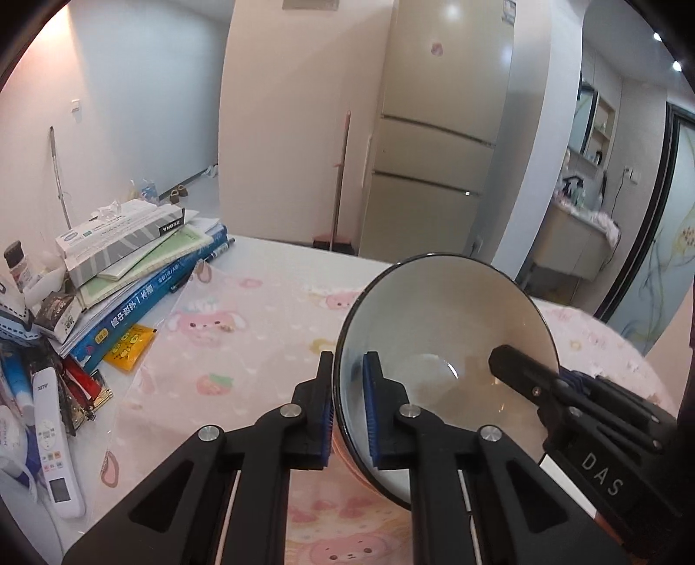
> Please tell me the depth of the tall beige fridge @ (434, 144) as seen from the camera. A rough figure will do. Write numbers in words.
thirty-seven inches
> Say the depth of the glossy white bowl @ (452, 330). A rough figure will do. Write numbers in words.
six inches
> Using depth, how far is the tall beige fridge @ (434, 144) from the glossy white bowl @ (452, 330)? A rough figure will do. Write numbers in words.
forty-one inches
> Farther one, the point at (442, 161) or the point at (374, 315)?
the point at (442, 161)
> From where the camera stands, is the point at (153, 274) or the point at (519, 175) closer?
the point at (153, 274)
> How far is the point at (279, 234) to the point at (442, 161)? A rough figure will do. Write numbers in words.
forty-three inches
